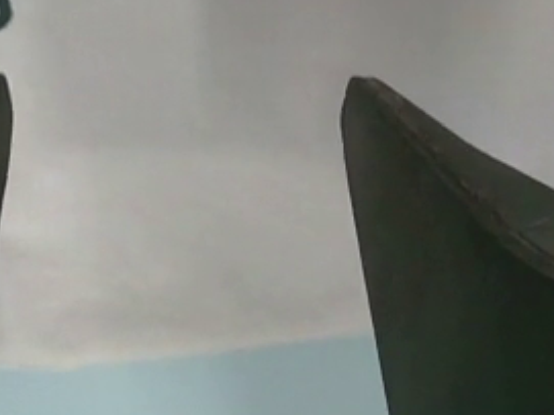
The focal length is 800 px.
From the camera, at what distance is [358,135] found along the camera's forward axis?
0.13 m

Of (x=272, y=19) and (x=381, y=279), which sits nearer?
(x=381, y=279)

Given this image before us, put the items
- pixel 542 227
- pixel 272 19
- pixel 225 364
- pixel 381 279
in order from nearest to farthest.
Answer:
pixel 542 227 < pixel 381 279 < pixel 272 19 < pixel 225 364

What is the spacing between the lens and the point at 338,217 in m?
0.23

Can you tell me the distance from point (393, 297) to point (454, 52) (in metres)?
0.11

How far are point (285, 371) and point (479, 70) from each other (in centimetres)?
11.0

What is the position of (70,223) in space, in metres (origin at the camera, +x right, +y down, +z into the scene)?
(-0.066, 0.005, 0.251)

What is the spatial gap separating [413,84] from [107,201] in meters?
0.10

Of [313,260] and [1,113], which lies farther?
[313,260]

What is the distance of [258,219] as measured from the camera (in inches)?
9.27

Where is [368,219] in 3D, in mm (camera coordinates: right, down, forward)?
(14, 2, 126)

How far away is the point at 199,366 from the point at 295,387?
0.102 feet

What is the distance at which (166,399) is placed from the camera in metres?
0.27

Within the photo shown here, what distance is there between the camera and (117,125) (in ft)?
0.77

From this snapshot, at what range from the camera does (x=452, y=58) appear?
204 millimetres

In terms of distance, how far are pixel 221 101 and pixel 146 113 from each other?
2.4 centimetres

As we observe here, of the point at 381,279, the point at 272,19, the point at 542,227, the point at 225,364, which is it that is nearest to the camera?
the point at 542,227

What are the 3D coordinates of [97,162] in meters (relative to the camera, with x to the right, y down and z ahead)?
(-0.055, -0.014, 0.240)

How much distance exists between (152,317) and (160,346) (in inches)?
0.42

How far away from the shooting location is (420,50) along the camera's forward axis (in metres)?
0.20

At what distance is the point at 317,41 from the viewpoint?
8.26 inches

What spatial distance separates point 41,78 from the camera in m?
0.23

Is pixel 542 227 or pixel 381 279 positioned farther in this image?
pixel 381 279
